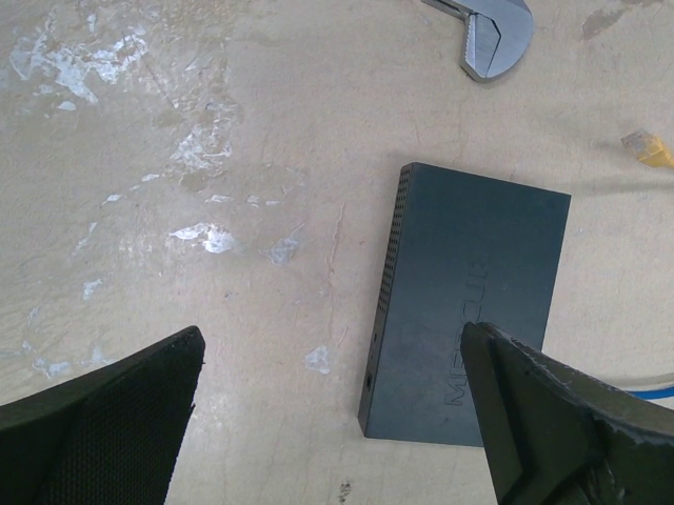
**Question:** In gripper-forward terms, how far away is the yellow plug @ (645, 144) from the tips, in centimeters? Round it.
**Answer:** 18

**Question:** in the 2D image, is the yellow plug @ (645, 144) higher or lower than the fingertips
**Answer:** higher

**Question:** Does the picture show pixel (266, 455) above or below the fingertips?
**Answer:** below

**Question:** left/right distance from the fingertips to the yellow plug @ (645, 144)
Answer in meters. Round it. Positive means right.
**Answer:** 0.20

